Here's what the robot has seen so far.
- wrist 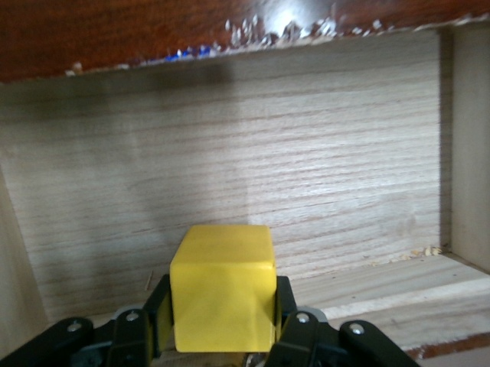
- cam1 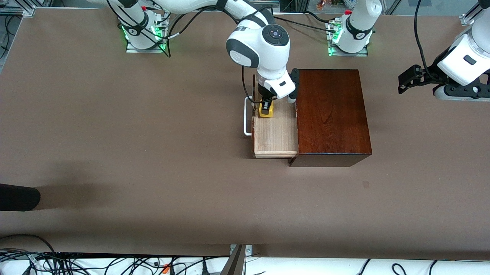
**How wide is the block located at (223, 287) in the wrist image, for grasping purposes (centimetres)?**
4.9 centimeters.

